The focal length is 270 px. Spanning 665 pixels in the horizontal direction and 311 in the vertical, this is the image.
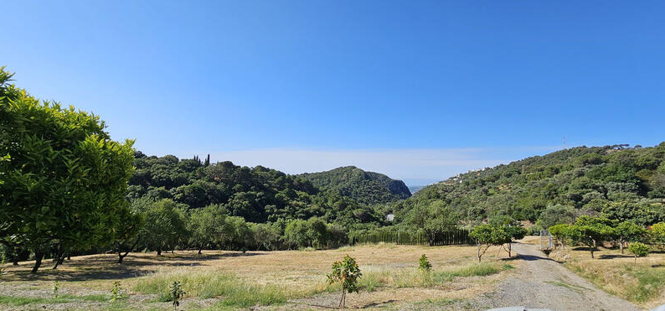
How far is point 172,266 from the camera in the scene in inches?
1062

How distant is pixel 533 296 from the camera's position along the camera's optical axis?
1189 cm

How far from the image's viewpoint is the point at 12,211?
182 inches

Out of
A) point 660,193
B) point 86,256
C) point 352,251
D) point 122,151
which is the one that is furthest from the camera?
point 660,193

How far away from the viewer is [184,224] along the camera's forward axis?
39.3 meters

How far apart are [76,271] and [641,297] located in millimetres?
36624

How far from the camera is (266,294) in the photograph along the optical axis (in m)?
11.1

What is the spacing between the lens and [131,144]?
6.52m

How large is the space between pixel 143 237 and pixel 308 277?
77.5 feet

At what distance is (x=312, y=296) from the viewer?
12.1 m

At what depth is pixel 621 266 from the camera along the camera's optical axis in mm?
18772

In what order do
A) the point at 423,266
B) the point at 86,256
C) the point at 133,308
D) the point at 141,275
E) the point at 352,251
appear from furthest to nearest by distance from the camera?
the point at 352,251 → the point at 86,256 → the point at 141,275 → the point at 423,266 → the point at 133,308

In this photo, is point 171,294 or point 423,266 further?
point 423,266

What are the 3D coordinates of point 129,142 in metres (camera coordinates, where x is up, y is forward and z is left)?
(0.32, 6.51, 4.89)

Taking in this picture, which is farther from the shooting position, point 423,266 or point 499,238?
point 499,238

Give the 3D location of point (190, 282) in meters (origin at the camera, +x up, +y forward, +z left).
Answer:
(-6.03, 12.78, 6.71)

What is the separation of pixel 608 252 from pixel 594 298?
1959cm

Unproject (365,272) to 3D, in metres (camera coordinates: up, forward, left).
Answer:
(-7.09, 16.47, -2.01)

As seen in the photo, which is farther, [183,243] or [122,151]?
[183,243]

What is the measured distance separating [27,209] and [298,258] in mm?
33866

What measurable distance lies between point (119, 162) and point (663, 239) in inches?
1467

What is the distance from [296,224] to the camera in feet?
184

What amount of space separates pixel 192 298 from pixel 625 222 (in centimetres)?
3545
